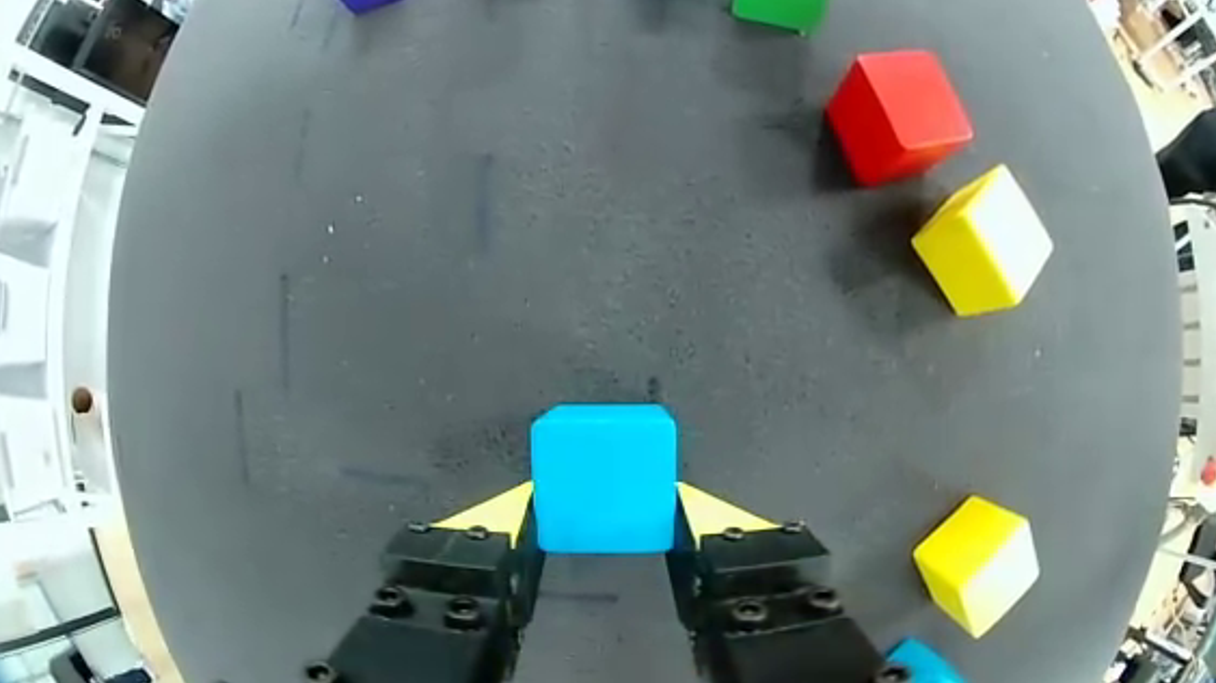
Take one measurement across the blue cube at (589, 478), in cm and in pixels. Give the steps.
True size ~ 3.1 cm
Endpoints: (532, 478), (677, 478)
Size in the image = 677 - 532 = 145 px
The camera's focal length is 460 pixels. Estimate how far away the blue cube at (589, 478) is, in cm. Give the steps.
Distance = focal length * true size / size in the image = 460 * 3.1 / 145 = 9.8 cm
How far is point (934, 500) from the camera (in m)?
0.111
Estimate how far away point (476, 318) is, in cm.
13.2
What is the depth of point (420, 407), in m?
0.132
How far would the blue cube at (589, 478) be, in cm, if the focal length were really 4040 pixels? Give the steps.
Distance = focal length * true size / size in the image = 4040 * 3.1 / 145 = 86.4 cm
